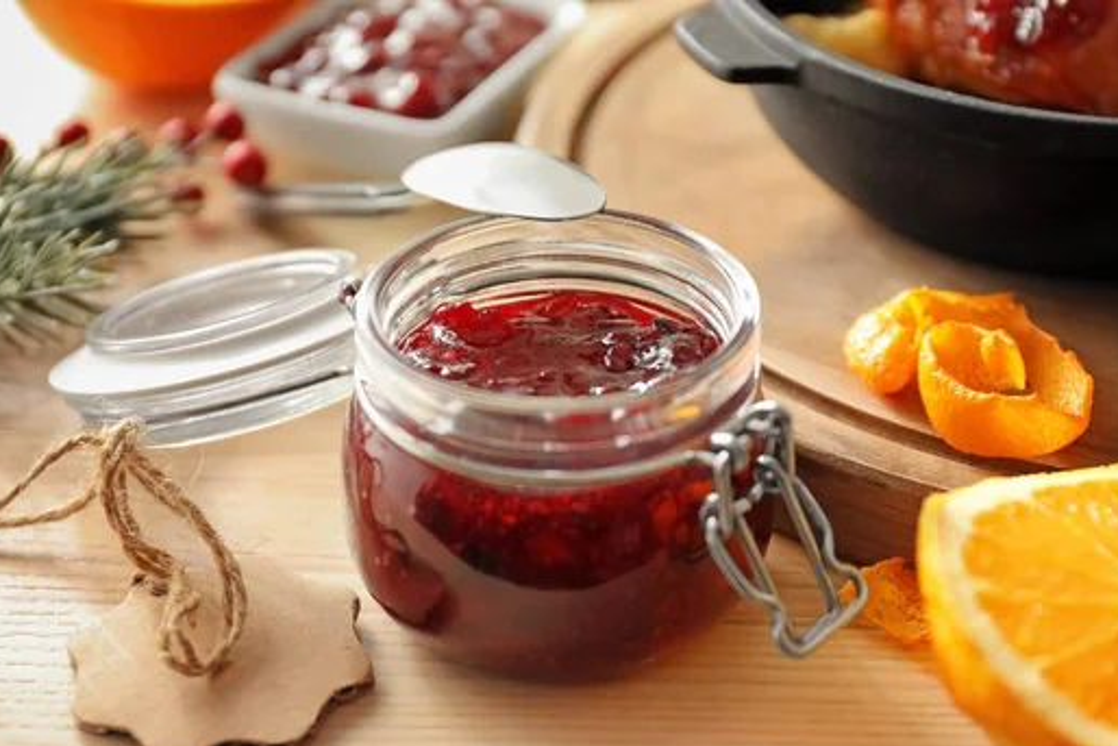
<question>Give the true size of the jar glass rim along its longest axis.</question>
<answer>3 in.</answer>
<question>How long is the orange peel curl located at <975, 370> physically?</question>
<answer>2 in.</answer>
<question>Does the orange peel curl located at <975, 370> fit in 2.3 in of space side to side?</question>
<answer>Yes.</answer>
